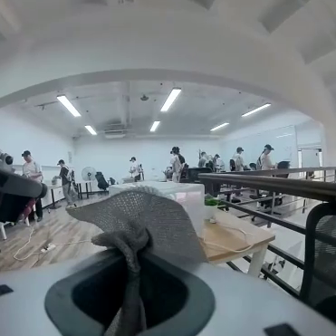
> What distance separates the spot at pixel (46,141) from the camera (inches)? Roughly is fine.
137 inches.
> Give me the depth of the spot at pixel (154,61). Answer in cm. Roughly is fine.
135 centimetres.
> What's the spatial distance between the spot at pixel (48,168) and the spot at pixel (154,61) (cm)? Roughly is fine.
464 centimetres.
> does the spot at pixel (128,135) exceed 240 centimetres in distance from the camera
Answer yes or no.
Yes.
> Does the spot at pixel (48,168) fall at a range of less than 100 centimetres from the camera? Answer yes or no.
No.
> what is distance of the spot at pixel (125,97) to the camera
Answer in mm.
3996 millimetres.
